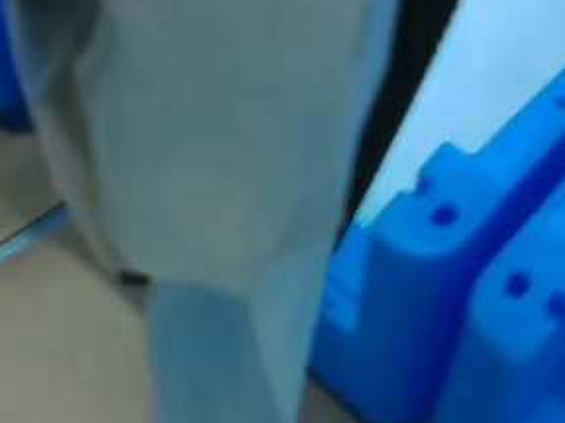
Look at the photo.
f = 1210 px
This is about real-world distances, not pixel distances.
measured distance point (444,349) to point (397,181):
9 cm.
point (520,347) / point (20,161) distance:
19 cm.
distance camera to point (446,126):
36 cm.
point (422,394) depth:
29 cm.
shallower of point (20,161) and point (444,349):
Point (444,349).
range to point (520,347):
23 cm.
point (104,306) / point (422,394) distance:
10 cm.
